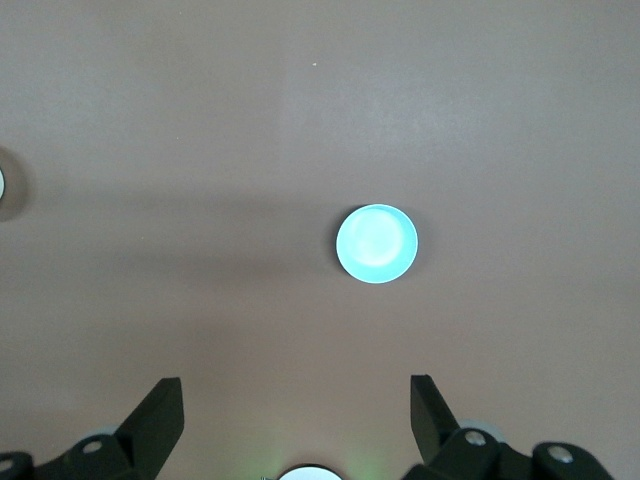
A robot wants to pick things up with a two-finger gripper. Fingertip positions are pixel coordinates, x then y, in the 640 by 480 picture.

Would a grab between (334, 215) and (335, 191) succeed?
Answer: No

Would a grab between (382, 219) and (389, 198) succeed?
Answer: Yes

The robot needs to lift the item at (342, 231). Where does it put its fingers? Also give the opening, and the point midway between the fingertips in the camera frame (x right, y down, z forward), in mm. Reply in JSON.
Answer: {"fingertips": [[353, 285], [368, 250]], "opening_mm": 62, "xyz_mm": [59, 41, 606]}

